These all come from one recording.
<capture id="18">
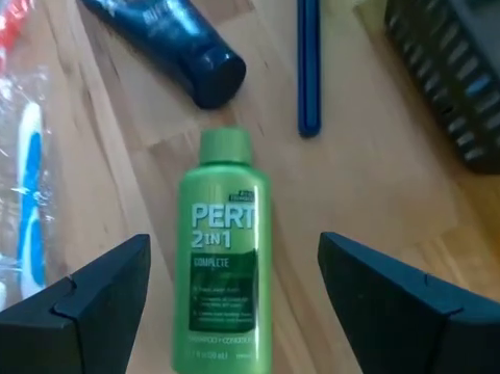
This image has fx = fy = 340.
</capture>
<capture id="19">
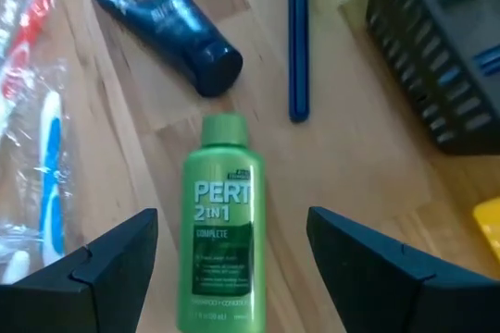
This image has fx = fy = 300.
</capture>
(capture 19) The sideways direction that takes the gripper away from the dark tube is right.
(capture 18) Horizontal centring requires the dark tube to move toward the right.
